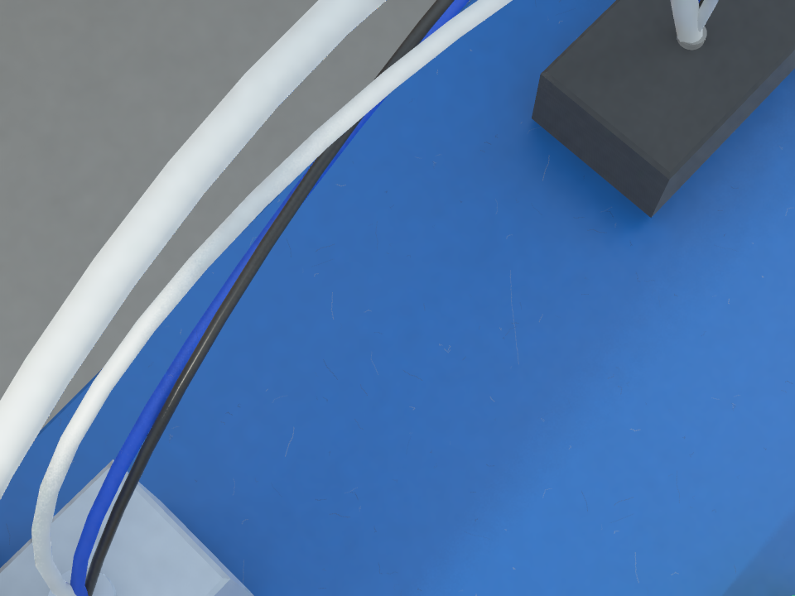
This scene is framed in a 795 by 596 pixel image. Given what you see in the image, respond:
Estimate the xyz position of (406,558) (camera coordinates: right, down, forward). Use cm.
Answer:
(0.4, 11.8, 57.6)

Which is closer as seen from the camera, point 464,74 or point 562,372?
point 562,372

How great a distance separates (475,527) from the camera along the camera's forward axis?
1.902 feet

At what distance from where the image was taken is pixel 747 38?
0.601m

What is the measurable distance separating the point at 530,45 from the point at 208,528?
11.54 inches

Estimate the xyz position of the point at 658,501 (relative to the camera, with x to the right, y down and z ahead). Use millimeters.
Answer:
(120, 93, 583)

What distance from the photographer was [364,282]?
618 millimetres

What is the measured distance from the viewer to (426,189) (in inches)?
24.92

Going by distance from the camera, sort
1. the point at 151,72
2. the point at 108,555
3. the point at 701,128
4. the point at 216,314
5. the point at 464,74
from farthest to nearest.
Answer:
the point at 151,72 > the point at 464,74 > the point at 701,128 > the point at 108,555 > the point at 216,314

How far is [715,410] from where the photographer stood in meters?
0.596

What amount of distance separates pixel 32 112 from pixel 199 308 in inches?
40.91

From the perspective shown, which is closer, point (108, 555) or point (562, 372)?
point (108, 555)

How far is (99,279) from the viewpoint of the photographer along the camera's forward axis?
30.4cm

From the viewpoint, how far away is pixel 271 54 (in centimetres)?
32.6

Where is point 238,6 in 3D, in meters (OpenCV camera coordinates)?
(-0.202, -0.370, 1.608)

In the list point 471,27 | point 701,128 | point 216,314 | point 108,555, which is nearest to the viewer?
point 471,27

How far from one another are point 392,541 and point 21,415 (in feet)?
0.991

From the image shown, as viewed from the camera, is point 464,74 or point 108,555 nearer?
point 108,555

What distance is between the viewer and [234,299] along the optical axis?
38.7 centimetres

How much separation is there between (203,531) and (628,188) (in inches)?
10.24

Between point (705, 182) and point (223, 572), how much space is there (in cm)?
31.4

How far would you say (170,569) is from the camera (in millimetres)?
472

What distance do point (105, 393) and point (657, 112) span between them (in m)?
0.325
